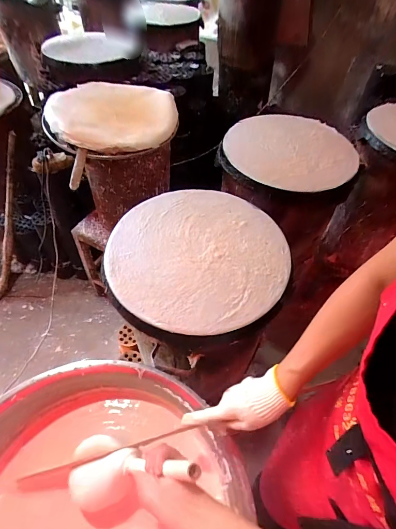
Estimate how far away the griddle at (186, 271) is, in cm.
65.2
